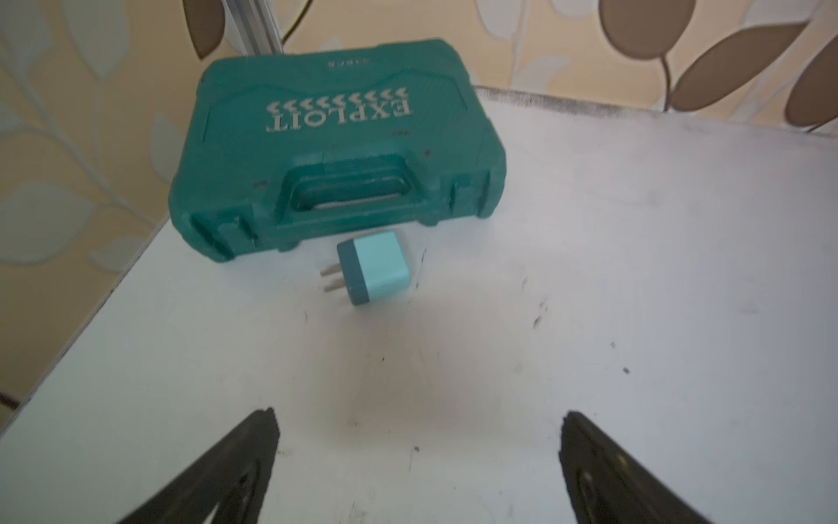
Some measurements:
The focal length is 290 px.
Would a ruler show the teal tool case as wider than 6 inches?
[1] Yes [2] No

1

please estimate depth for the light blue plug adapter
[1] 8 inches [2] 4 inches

1

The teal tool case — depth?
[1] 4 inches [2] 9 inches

2

